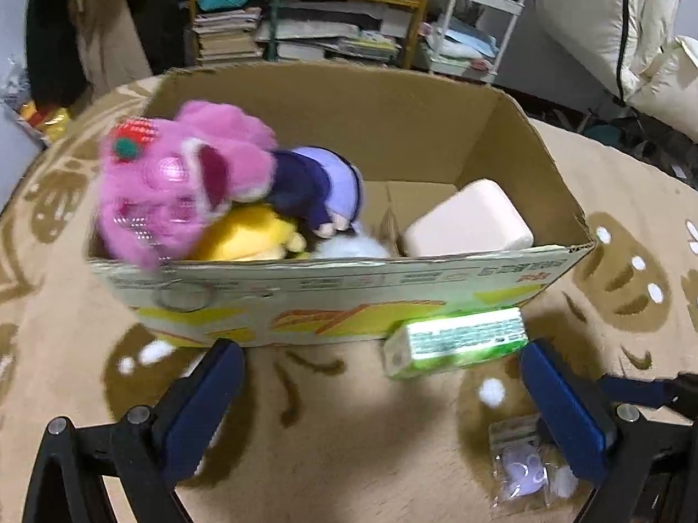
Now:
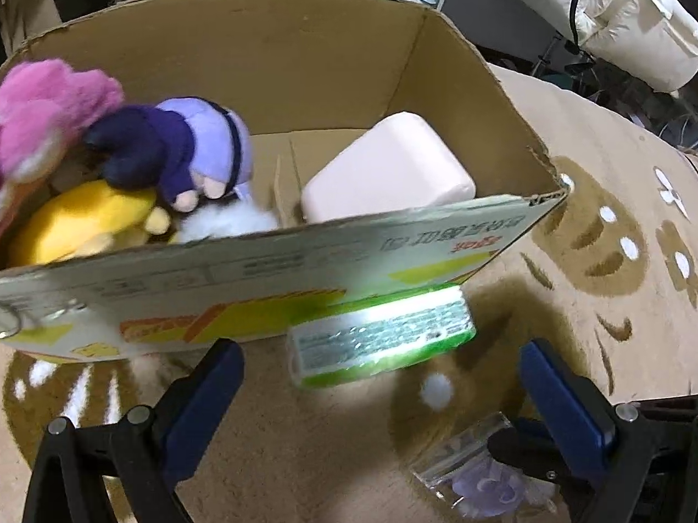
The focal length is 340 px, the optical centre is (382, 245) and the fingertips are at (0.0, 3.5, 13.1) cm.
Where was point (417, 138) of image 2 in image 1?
[495, 200]
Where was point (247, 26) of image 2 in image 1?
[368, 97]
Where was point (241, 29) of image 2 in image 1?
[363, 99]
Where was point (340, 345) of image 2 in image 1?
[438, 340]
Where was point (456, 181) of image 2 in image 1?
[521, 233]
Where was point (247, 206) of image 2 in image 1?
[368, 239]
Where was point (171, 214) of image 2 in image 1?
[309, 238]
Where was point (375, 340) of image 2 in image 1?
[461, 339]
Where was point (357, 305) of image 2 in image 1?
[448, 315]
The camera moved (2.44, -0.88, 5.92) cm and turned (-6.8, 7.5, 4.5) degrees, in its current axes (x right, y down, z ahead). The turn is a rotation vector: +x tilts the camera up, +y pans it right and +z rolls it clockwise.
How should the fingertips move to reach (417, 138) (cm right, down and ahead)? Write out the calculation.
Same point in image 1: (495, 200)
Lens distortion: too large to triangulate
Depth by eye ≈ 14.4 cm
Right of the camera ≈ 1.5 cm
Down from the camera ≈ -4.7 cm
Offset = (right, down, depth) - fingertips = (1.5, -4.7, 14.4) - (0.0, 3.5, 13.1) = (1.5, -8.2, 1.3) cm
Between the fingers? no
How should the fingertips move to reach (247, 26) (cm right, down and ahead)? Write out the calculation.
Same point in image 1: (368, 97)
Lens distortion: too large to triangulate
Depth by eye ≈ 14.3 cm
Right of the camera ≈ -7.2 cm
Down from the camera ≈ -11.7 cm
Offset = (right, down, depth) - fingertips = (-7.2, -11.7, 14.3) - (0.0, 3.5, 13.1) = (-7.2, -15.2, 1.2) cm
Between the fingers? no
